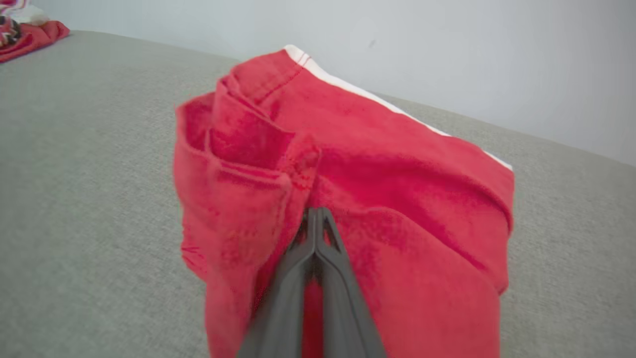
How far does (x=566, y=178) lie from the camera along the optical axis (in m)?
0.22

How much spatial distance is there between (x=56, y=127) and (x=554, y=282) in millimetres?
375

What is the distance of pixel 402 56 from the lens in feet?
1.27

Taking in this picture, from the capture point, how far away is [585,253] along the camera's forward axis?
0.535 feet

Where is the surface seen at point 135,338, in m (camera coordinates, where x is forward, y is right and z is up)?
(0.108, -0.083, -0.073)

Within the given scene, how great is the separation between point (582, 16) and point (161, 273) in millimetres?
490

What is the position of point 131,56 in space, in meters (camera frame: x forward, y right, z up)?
(0.280, -0.218, 0.144)

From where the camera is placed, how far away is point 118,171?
16.3cm

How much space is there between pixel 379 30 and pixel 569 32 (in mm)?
240

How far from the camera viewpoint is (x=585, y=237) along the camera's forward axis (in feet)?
0.57

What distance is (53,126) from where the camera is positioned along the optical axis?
188mm

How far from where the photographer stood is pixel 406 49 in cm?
37.7

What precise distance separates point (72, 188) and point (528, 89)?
52.5cm

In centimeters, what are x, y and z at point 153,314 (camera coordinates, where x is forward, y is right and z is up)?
(11.4, -7.8, -6.5)

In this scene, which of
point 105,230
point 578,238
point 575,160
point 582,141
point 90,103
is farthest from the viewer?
point 582,141

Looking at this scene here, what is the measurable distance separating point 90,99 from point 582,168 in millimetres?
479

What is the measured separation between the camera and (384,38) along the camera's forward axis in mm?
379

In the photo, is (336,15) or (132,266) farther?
(336,15)

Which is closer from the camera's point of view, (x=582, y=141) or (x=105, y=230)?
(x=105, y=230)

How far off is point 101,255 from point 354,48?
16.56 inches

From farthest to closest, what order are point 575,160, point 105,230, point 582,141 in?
point 582,141 → point 575,160 → point 105,230

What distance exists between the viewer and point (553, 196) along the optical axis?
19.8cm

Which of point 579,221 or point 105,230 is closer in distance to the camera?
point 105,230
